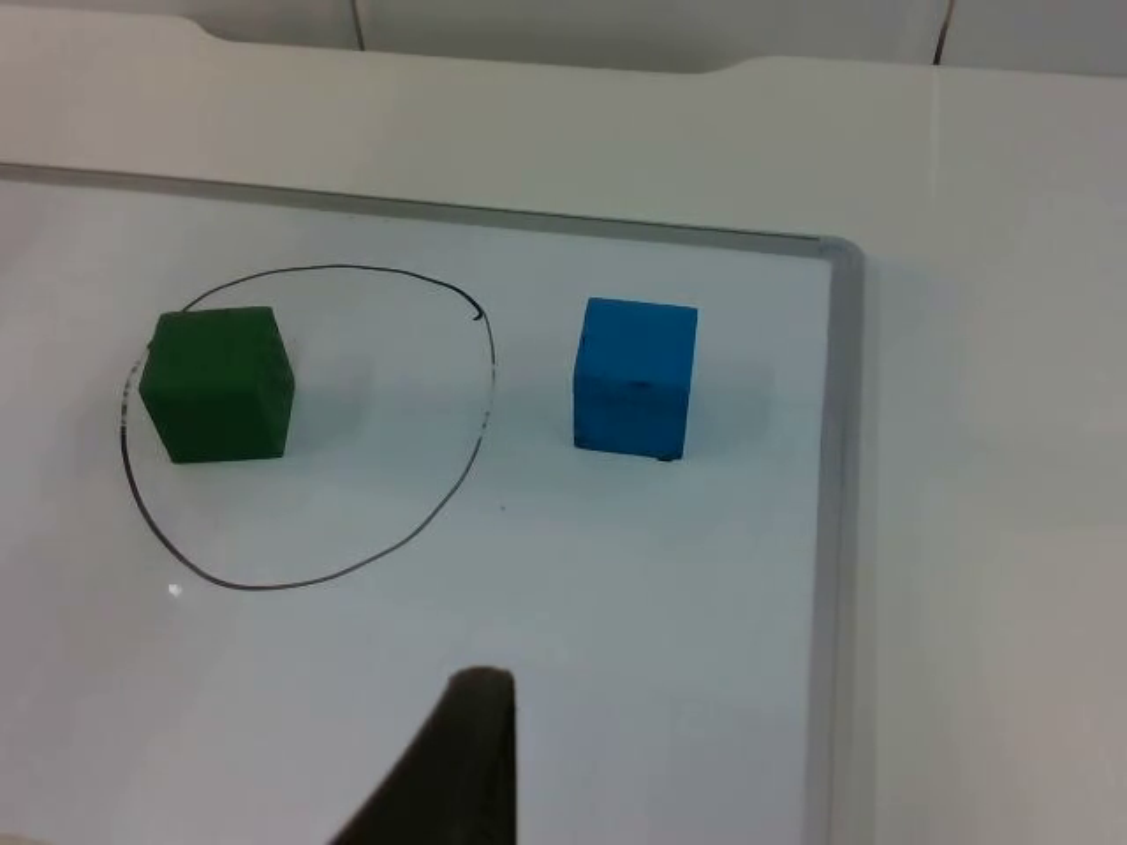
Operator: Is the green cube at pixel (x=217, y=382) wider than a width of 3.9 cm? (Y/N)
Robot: Y
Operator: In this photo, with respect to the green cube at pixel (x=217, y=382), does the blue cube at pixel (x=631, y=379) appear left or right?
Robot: right
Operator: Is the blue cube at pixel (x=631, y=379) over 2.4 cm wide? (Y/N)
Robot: Y
